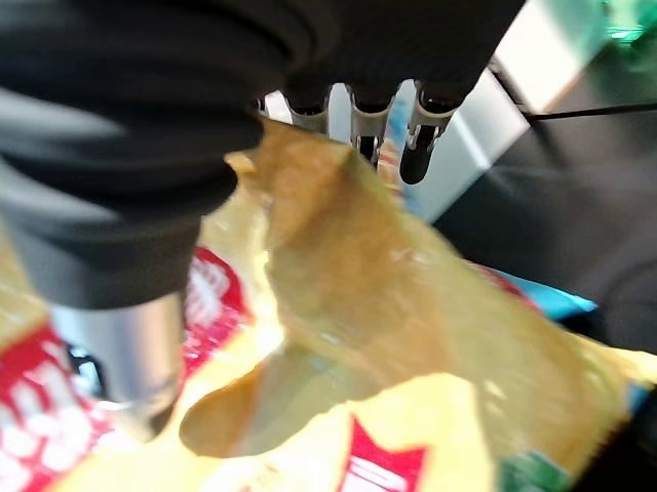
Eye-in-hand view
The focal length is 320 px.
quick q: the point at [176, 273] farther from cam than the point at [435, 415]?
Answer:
no
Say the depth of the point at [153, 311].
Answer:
~2.7 in
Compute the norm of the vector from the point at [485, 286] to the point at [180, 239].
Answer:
~4.9 in
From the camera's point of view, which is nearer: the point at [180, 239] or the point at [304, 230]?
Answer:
the point at [180, 239]
